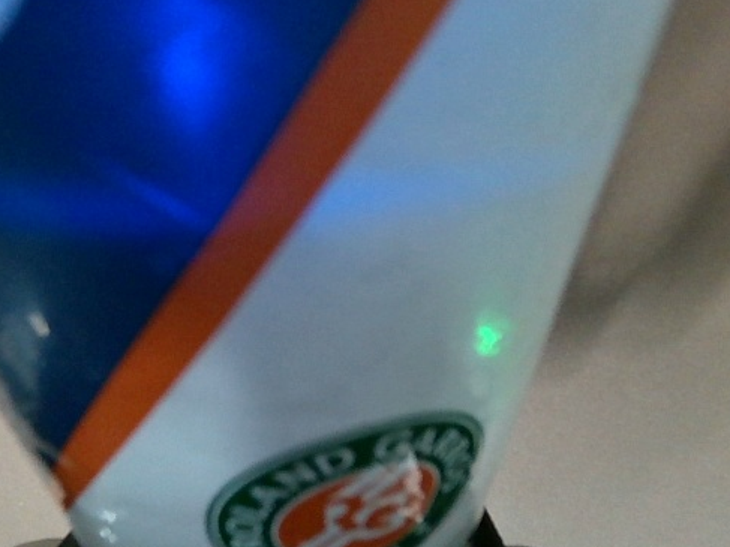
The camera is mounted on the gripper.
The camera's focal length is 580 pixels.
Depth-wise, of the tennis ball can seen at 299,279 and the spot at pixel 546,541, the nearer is the tennis ball can seen at 299,279.
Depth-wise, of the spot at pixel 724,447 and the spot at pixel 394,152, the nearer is the spot at pixel 394,152.
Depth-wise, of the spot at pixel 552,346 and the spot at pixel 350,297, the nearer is the spot at pixel 350,297.
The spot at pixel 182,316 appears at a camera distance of 71 mm.
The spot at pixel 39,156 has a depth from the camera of 72 mm.
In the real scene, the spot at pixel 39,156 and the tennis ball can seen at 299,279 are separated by 37 mm, point to point.
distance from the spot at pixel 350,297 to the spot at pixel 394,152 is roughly 18 mm
